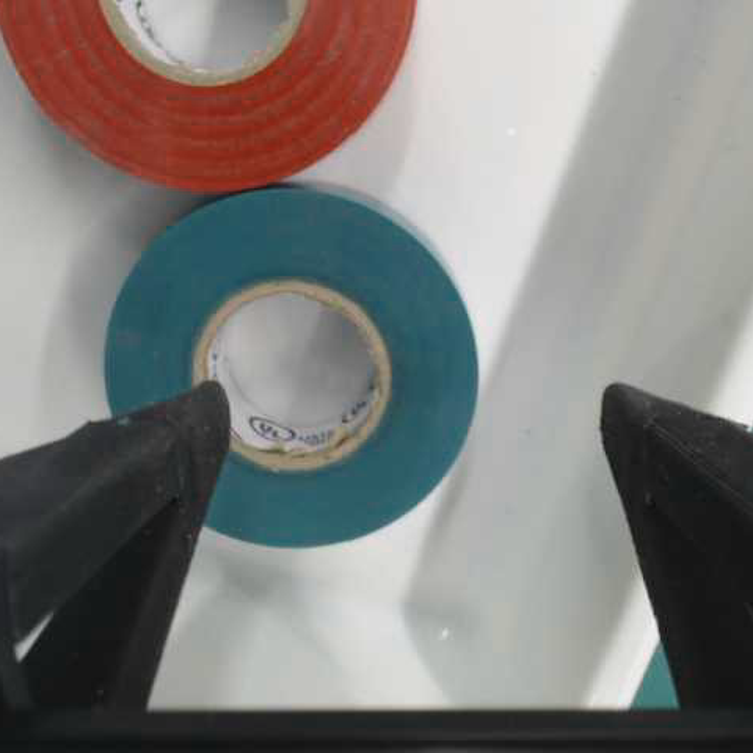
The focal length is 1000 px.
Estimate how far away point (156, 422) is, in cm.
13.7
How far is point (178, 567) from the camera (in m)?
0.141
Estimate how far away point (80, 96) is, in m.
0.176
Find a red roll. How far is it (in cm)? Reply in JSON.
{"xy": [248, 132], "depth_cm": 17.8}
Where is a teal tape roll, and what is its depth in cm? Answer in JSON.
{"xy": [248, 243], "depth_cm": 18.1}
